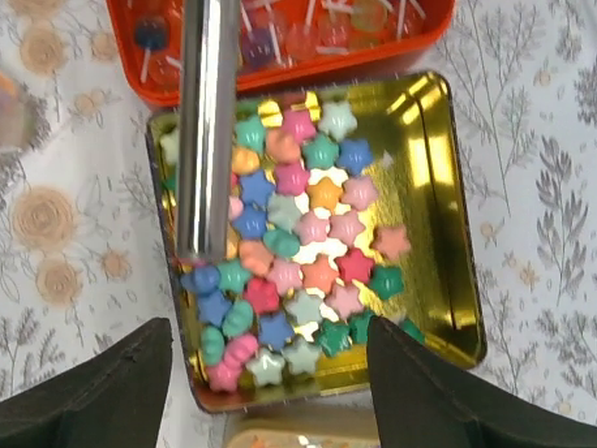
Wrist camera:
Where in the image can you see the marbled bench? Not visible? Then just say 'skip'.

skip

